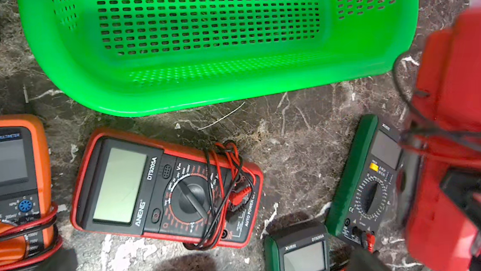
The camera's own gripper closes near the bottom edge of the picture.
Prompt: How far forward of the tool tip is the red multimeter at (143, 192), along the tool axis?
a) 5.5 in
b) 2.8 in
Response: a

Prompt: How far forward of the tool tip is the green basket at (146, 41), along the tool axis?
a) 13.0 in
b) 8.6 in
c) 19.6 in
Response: b

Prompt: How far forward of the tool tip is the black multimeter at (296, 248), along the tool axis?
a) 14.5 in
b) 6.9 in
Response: b

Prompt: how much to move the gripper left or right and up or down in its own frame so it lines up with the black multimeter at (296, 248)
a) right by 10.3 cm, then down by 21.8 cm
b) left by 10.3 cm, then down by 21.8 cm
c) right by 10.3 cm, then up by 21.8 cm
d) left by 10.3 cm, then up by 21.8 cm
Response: a

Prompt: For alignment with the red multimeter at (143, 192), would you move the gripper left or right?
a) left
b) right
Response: a

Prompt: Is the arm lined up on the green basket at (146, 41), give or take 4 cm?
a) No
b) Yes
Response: a

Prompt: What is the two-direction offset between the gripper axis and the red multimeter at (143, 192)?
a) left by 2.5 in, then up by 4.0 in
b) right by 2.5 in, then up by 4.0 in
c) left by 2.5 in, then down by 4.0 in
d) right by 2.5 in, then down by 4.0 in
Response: c

